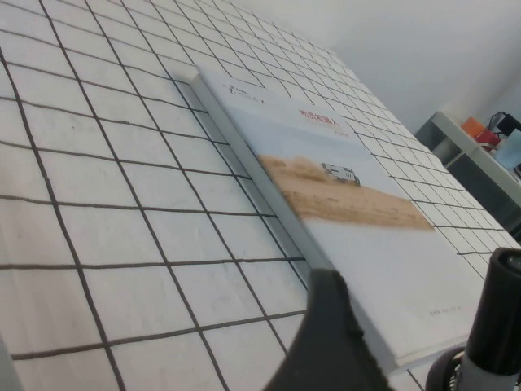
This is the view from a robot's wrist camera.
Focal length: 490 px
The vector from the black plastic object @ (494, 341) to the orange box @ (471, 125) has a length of 1.232 m.
